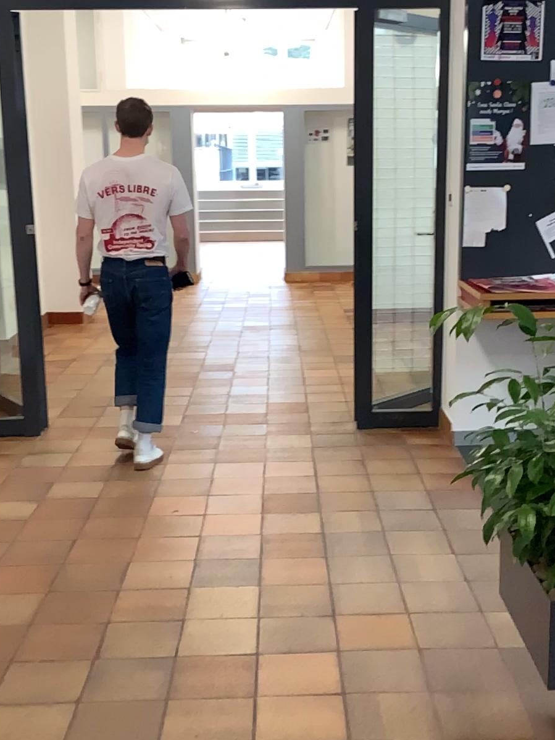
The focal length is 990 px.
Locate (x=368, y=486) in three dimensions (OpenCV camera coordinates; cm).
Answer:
(41, 53, 452)

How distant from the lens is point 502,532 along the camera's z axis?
7.65 ft

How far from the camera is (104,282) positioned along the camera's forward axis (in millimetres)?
4856

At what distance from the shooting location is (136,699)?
9.29 feet

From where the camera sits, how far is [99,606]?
341 cm

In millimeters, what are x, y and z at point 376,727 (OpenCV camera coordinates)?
(268, 957, 2655)

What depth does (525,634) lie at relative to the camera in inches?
95.5

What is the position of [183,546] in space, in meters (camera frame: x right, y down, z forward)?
(-0.37, 0.69, 3.91)

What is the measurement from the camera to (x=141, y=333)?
4847 mm

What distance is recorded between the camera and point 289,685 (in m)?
2.88

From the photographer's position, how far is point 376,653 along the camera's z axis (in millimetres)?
3045

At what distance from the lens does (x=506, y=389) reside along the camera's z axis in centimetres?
263
